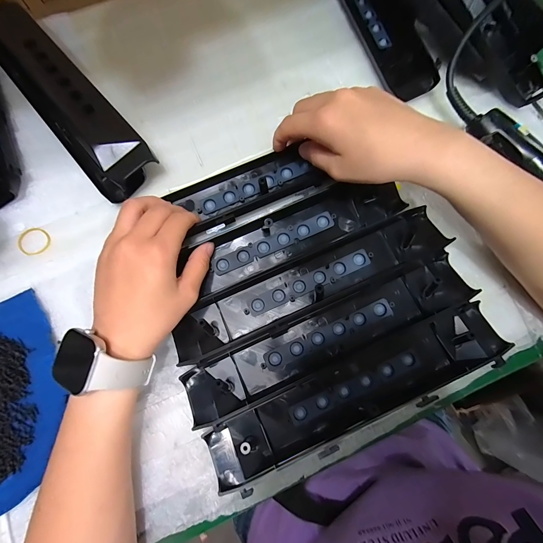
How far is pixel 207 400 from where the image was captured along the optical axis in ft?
0.828

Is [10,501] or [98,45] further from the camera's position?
[98,45]

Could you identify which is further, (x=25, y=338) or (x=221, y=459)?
(x=25, y=338)

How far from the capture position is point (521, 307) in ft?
0.925

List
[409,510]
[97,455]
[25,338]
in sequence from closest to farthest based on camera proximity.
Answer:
[97,455]
[409,510]
[25,338]

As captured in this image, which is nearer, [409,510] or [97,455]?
[97,455]

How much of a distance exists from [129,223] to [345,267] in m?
0.198

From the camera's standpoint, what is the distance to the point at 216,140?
1.056 feet

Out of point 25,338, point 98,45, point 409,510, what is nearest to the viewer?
point 409,510

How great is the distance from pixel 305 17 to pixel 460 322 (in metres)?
0.395

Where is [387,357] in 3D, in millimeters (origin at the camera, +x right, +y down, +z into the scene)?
(107, 80, 267)

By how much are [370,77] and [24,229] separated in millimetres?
407

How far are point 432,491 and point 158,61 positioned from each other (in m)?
0.534

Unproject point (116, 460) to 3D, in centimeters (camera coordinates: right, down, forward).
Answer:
(-11.6, 14.1, 21.6)

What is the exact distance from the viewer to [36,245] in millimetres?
293

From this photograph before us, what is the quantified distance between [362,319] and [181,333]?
0.561 ft

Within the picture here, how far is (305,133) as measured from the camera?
24.1 centimetres

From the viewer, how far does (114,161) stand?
27.7cm

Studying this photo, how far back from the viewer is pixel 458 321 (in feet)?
0.907

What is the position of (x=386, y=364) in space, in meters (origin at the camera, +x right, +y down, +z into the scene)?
(0.106, 0.085, 0.265)

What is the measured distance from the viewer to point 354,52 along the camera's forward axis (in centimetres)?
33.7

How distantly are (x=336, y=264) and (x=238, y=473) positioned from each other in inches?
7.95

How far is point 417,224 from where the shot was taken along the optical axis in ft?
0.964
